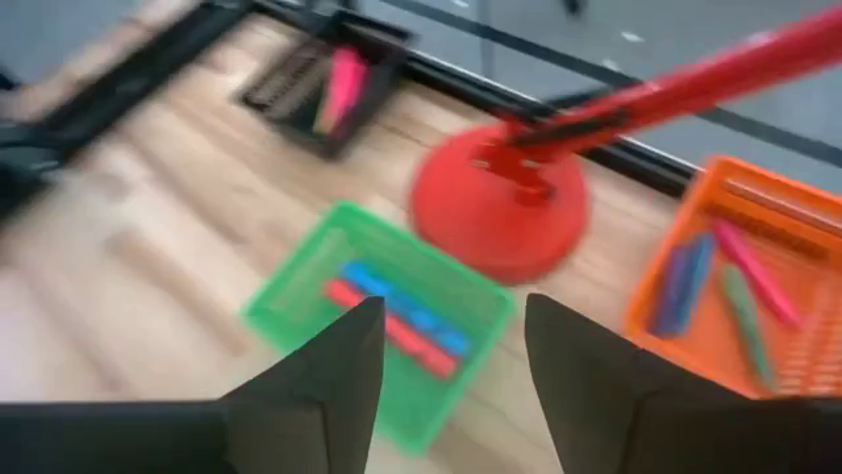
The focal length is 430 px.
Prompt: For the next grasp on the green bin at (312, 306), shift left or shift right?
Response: Left.

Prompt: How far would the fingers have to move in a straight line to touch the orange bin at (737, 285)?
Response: Roughly 294 millimetres.

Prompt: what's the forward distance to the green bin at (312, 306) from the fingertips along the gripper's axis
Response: Roughly 203 millimetres.

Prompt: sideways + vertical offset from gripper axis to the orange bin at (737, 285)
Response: 220 millimetres right, then 81 millimetres down.

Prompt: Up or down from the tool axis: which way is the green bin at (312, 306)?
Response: Down.

